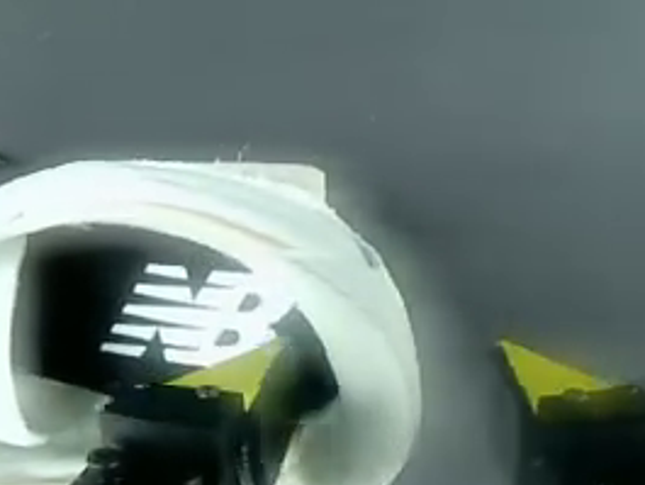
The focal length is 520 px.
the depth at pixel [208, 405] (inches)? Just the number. 3.5
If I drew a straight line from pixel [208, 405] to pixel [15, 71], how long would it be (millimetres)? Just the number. 163
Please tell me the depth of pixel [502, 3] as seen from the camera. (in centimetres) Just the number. 19.2
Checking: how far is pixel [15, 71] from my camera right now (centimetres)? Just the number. 17.3
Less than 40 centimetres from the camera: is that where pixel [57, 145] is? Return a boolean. True
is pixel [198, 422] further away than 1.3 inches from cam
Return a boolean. True
